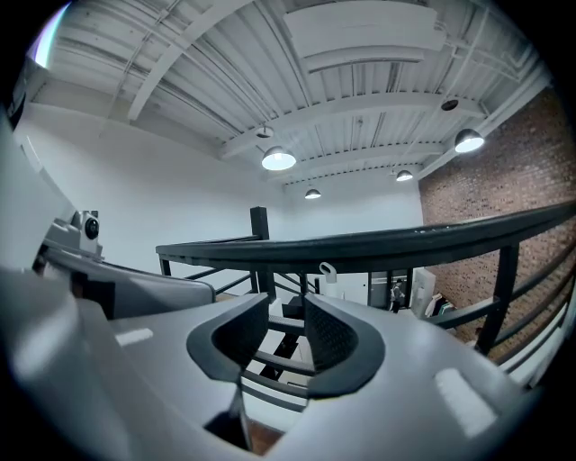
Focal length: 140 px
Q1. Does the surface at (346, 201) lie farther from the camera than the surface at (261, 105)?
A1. yes

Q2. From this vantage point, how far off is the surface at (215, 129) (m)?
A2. 2.06

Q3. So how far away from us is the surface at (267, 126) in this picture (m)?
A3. 1.63

